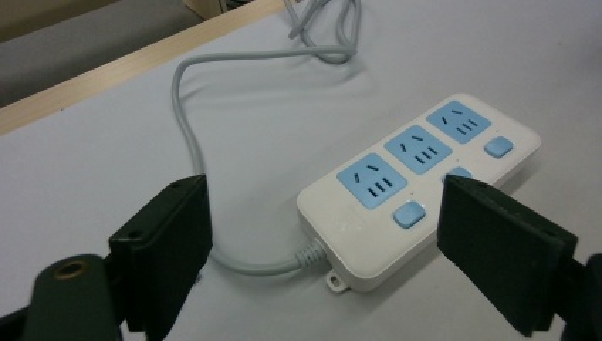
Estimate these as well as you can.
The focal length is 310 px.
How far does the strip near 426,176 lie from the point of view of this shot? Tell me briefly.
Looks like 20.0 cm.

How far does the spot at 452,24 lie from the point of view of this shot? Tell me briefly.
Looks like 36.3 cm.

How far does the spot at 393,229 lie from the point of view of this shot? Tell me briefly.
Looks like 18.1 cm.

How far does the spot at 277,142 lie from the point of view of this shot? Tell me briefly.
Looks like 27.0 cm.

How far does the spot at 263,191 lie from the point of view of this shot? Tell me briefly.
Looks like 24.1 cm.

